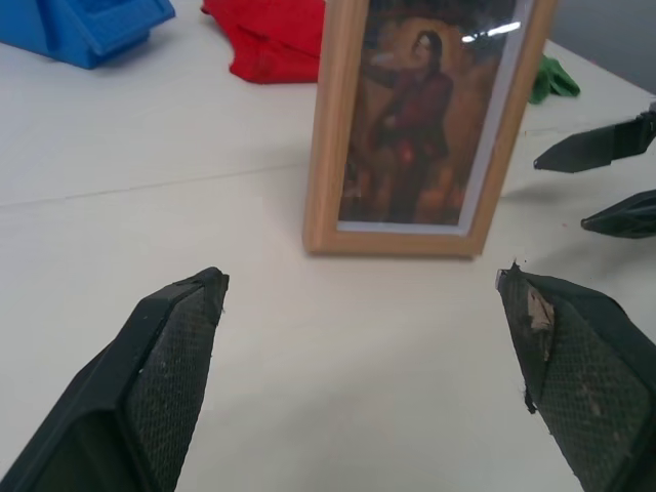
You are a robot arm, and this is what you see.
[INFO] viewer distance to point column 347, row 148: 21.0 cm
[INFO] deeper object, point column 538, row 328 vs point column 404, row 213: Point column 404, row 213
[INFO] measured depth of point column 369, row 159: 21.7 cm
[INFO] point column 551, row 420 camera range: 7.8 cm
